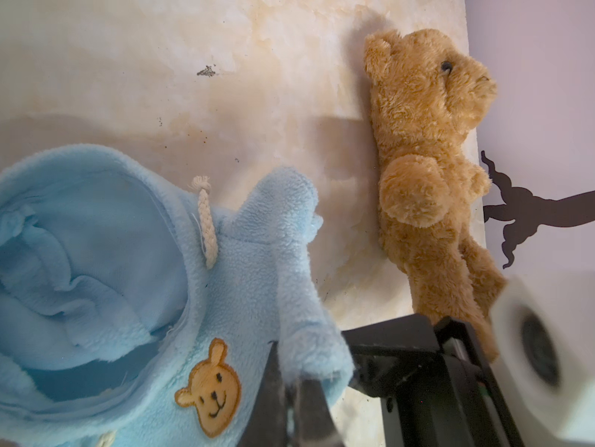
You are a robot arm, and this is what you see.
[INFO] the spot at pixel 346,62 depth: 26 cm.
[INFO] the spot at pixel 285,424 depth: 6 cm.
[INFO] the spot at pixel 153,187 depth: 12 cm.
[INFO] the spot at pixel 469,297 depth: 23 cm.
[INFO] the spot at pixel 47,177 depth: 10 cm.
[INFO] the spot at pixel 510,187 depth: 56 cm.
